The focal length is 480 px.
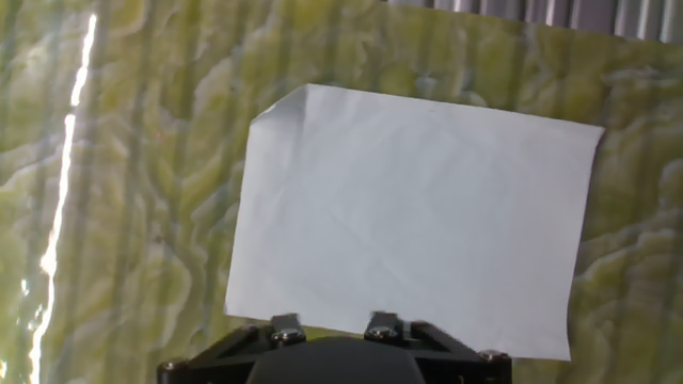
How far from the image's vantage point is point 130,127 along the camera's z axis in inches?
16.40

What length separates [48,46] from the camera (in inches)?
16.31

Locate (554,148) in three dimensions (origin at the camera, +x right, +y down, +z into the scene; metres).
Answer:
(0.178, -0.033, 0.410)

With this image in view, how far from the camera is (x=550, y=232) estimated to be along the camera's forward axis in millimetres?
413

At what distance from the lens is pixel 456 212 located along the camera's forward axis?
0.413 m

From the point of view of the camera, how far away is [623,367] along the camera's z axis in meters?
0.418

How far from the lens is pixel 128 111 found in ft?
1.364

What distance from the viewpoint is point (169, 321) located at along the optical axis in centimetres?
42.3

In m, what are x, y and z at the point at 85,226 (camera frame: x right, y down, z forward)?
(-0.225, 0.034, 0.421)

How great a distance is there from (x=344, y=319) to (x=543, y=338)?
0.565 ft

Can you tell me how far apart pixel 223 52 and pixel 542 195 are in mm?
298

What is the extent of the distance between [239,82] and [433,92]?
166mm

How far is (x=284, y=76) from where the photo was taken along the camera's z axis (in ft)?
1.354

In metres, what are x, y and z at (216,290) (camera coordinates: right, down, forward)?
(-0.112, 0.090, 0.422)

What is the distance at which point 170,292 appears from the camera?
1.386 ft

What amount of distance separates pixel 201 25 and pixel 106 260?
220 mm

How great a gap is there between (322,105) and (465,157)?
130mm

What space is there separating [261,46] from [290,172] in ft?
0.360
